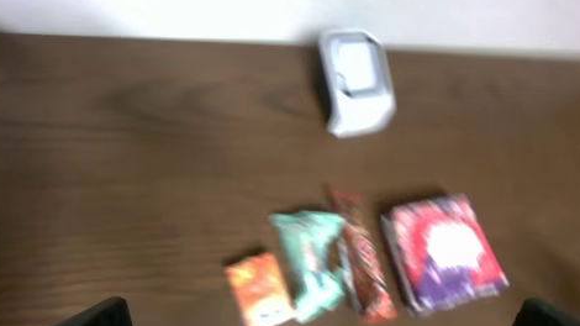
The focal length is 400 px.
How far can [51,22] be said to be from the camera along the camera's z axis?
519 millimetres

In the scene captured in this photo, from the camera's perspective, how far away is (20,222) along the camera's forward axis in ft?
1.41

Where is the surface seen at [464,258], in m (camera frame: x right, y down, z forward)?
(0.216, 0.118, 0.475)

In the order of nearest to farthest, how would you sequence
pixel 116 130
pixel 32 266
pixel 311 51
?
pixel 32 266 < pixel 116 130 < pixel 311 51

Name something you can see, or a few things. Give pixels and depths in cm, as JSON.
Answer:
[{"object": "scanner", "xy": [354, 82], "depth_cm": 54.3}]

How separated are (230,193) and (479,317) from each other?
370 millimetres

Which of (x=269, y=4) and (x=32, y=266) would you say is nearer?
(x=32, y=266)

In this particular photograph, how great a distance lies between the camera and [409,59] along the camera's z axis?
0.69m

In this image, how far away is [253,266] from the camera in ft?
1.44

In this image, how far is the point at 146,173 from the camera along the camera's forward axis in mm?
485

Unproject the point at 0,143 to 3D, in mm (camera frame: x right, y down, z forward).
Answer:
(-313, -20, 459)

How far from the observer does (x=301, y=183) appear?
53.2cm

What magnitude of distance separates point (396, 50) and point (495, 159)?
0.831 feet

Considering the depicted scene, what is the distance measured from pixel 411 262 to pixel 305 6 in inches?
14.74

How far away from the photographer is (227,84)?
0.57 m

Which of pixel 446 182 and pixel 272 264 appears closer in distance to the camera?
pixel 272 264

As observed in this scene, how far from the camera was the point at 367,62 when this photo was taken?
552mm

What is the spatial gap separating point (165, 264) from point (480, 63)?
25.87 inches
